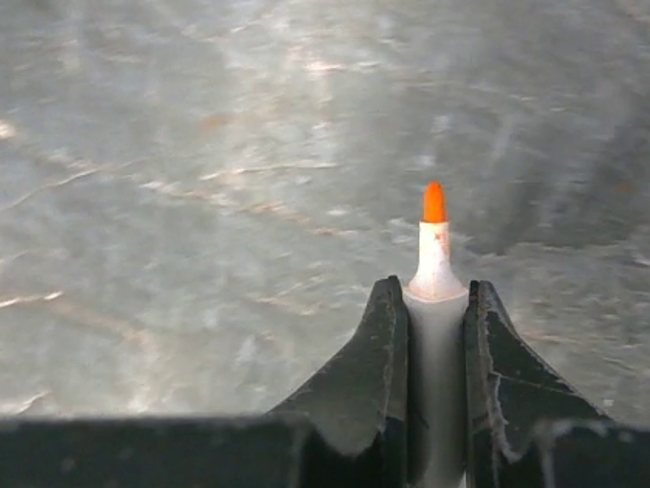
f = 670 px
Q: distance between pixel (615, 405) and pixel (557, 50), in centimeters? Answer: Estimated: 9.4 centimeters.
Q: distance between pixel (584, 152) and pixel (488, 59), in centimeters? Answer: Estimated: 3.1 centimeters.
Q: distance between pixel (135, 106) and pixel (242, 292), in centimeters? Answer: Estimated: 5.6 centimeters.
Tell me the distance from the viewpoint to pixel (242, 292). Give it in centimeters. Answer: About 19.3 centimeters from the camera.
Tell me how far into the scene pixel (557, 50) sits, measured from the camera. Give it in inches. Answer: Estimated at 5.7 inches.
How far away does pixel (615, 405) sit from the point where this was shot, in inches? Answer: Roughly 6.6 inches.
